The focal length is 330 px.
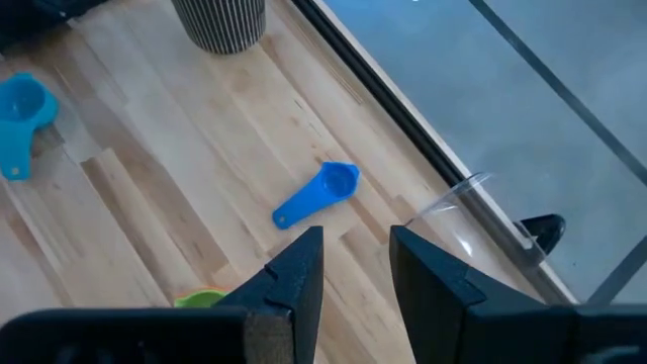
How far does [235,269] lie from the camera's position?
432mm

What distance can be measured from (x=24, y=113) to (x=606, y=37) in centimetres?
244.2

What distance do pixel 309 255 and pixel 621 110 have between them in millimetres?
2193

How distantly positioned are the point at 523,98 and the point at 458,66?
356 millimetres

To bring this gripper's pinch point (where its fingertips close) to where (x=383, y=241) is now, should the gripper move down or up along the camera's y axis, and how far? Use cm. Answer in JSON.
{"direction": "down", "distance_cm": 6.3}

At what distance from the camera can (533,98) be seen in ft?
5.30

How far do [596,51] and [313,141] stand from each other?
6.654ft

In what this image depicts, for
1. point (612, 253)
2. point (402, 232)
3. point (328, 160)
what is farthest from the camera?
point (612, 253)

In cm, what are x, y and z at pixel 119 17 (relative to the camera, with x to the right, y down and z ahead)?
(-33.0, -26.0, 51.0)

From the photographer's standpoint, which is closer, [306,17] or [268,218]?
[268,218]

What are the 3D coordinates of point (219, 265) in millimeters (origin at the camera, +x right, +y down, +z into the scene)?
(-145, 108, 431)

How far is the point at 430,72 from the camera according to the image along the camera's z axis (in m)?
1.59

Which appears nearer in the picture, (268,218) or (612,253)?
(268,218)

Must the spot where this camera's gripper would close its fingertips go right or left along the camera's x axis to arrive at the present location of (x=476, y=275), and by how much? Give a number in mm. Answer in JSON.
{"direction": "right", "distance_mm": 21}

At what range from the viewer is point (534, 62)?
1.68 m

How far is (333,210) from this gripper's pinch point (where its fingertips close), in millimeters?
360

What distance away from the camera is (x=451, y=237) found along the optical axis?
478 millimetres

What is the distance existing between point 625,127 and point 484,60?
0.77 meters

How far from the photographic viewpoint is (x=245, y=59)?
517 mm

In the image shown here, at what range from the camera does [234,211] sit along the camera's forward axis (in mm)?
452

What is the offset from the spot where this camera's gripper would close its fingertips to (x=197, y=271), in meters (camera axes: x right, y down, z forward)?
(-0.183, 0.097, 0.317)

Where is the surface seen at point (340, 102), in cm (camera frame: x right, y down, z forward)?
(1.7, -12.7, 51.6)

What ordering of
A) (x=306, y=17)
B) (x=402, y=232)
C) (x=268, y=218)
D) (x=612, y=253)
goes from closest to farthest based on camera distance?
1. (x=402, y=232)
2. (x=268, y=218)
3. (x=306, y=17)
4. (x=612, y=253)

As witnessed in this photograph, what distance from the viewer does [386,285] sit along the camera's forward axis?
450mm

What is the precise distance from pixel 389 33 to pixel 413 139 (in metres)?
1.32

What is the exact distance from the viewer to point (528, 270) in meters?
0.46

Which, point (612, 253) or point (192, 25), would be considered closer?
point (192, 25)
